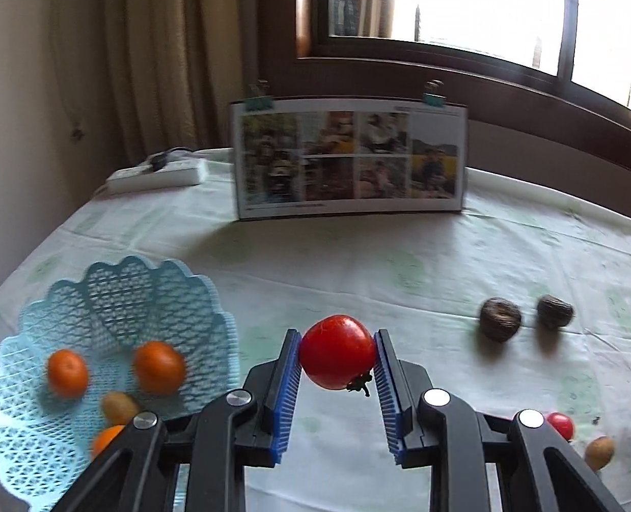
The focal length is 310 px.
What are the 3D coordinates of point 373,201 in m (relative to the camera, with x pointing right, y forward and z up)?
(0.070, 0.373, 0.067)

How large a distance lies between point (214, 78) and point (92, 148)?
38.0 centimetres

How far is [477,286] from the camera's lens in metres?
0.273

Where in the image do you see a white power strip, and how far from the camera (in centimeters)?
(158, 176), 45.1 centimeters

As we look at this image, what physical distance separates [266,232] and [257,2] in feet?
2.218

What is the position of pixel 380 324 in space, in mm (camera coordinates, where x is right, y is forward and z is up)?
(52, 244, -56)

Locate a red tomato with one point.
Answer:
(337, 358)

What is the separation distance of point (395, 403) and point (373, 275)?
219 millimetres

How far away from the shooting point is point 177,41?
0.540 m

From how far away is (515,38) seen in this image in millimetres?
597

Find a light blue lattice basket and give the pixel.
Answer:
(23,447)

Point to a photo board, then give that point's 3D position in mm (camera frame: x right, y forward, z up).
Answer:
(351, 163), at (42, 356, 109)

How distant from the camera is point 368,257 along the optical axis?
31.3 centimetres

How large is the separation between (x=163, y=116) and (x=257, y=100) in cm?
52.1

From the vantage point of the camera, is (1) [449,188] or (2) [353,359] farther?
(1) [449,188]

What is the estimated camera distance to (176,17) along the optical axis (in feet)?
1.642

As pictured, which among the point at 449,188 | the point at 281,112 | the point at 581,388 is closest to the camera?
the point at 581,388

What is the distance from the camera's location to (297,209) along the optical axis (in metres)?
0.372

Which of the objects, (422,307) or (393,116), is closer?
(422,307)

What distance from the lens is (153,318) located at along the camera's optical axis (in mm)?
228

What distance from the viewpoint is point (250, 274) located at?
0.973ft

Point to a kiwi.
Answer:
(599,452)
